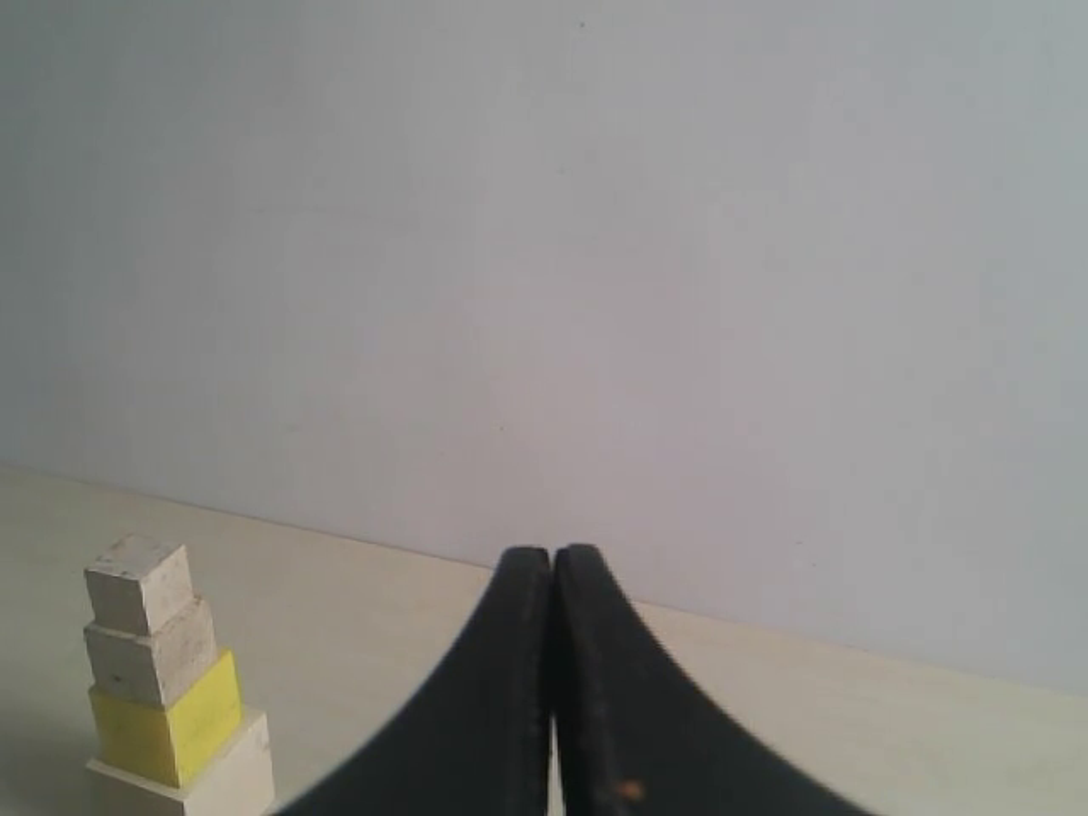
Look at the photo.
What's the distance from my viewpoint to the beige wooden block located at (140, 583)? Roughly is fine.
47 centimeters or so.
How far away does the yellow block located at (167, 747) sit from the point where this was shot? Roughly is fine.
Looks like 51 centimeters.
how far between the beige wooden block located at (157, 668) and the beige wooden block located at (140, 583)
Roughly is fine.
Close to 6 centimeters.
